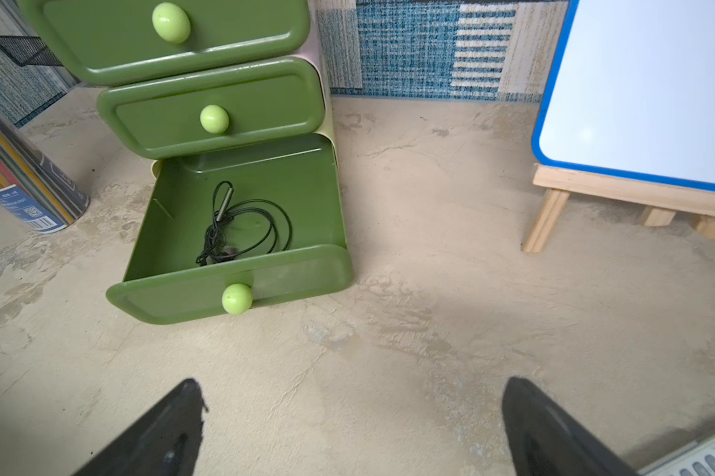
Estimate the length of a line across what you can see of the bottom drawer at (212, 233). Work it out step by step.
Real size: about 20.6 cm
Endpoints: (134, 247), (340, 211)
Apparent size = sqrt((340 - 134)^2 + (247 - 211)^2) = 209 px
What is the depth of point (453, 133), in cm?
42.0
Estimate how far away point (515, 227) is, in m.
0.322
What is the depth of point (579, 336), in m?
0.253
